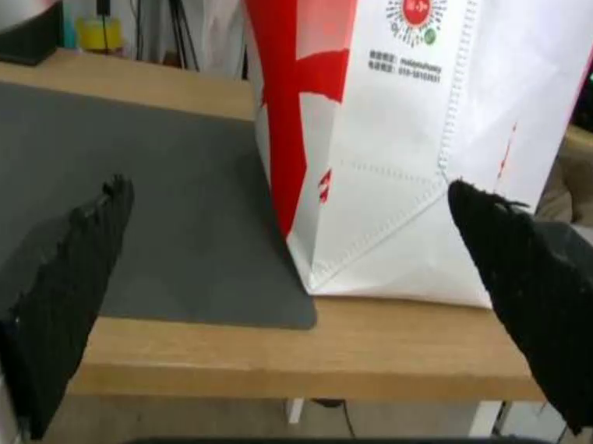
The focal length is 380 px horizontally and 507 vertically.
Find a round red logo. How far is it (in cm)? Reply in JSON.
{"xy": [416, 5], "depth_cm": 26.3}
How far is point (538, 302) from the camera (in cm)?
9.3
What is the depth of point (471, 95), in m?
0.283
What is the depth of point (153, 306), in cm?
31.6
